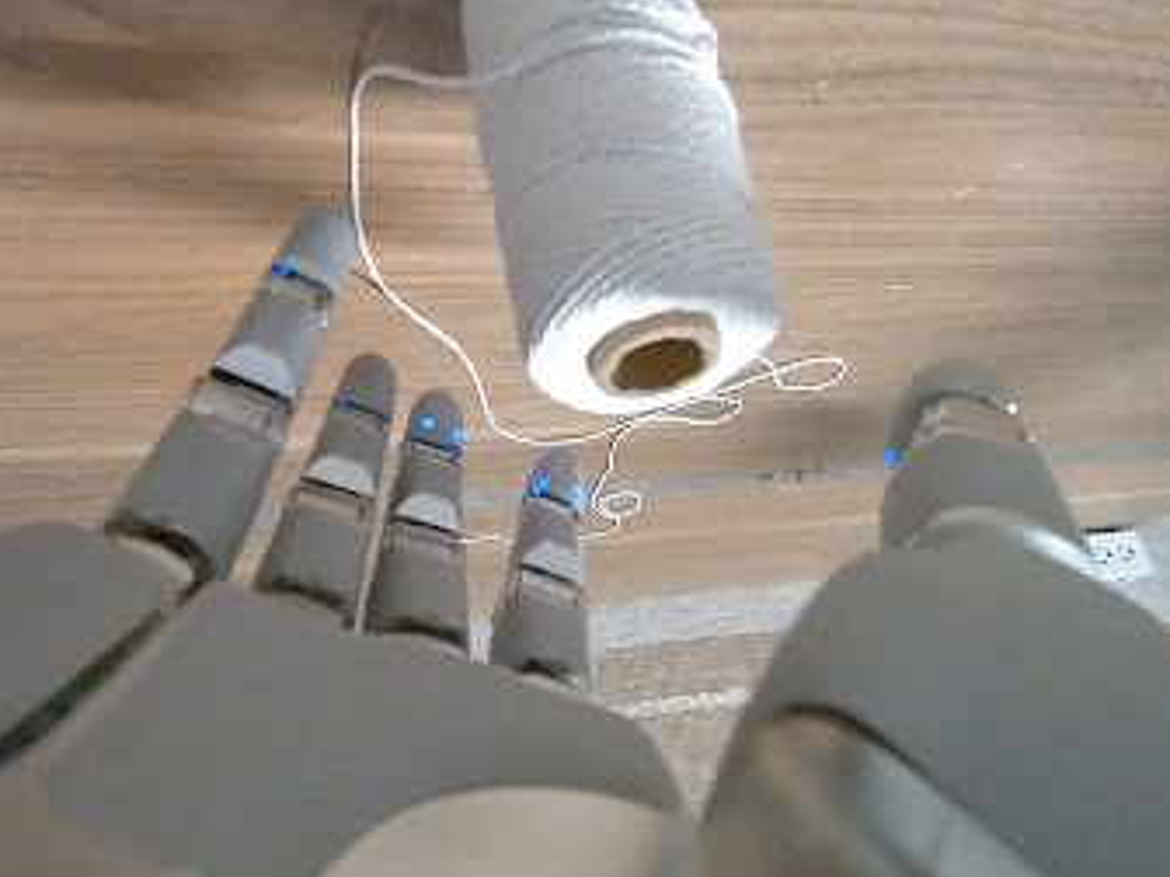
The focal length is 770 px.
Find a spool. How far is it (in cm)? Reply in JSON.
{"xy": [638, 255], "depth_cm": 13.8}
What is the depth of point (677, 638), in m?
0.729
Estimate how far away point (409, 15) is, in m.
0.191
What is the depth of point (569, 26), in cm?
15.3
